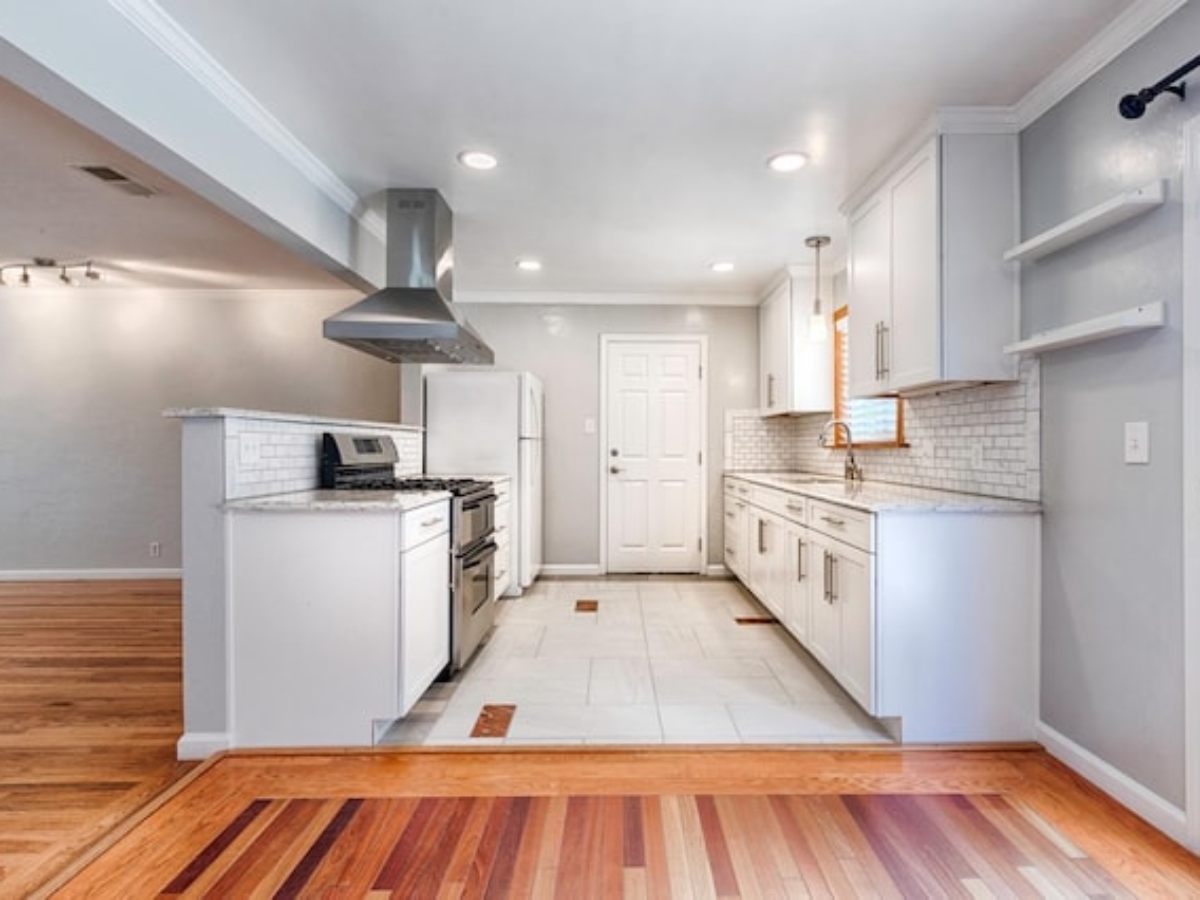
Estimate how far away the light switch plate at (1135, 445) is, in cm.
195.5
